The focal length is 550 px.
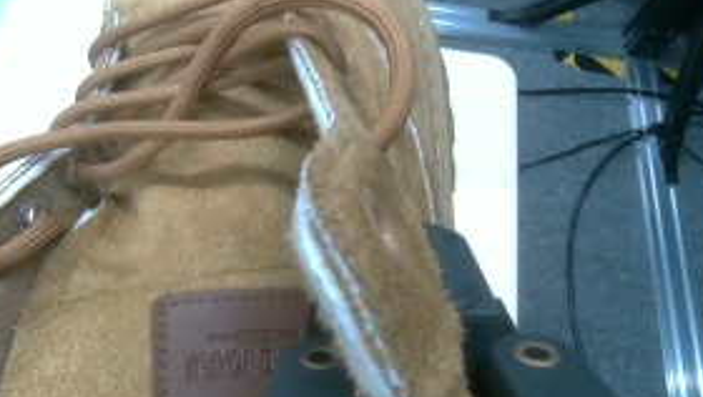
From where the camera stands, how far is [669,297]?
1034 mm

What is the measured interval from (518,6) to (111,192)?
130.1 cm

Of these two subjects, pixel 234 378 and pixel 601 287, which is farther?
pixel 601 287

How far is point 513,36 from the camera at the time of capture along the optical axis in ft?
4.139

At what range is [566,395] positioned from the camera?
6.4 cm

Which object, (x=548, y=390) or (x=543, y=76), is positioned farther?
(x=543, y=76)

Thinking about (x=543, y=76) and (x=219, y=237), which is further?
(x=543, y=76)

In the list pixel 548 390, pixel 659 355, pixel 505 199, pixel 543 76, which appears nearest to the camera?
pixel 548 390

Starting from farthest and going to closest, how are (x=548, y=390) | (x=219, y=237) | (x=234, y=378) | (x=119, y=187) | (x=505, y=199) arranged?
1. (x=505, y=199)
2. (x=119, y=187)
3. (x=219, y=237)
4. (x=234, y=378)
5. (x=548, y=390)

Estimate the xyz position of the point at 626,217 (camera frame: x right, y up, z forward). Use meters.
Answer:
(0.553, -0.039, 1.098)

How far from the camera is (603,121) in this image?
3.898ft

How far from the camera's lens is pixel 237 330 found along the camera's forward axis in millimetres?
112

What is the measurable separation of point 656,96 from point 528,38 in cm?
30.6

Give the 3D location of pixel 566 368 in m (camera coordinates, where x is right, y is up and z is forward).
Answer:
(0.028, -0.022, 0.070)

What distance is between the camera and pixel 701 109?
3.927 ft

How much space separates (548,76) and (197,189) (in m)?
1.204

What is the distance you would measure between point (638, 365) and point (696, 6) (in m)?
0.729

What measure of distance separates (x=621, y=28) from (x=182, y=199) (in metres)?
1.375

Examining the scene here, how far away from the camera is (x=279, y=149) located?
15.9cm

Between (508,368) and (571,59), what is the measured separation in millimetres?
1313

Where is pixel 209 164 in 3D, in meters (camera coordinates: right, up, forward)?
(-0.041, 0.010, 0.158)

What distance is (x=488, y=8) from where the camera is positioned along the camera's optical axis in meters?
1.292

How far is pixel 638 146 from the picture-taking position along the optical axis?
116.7 cm
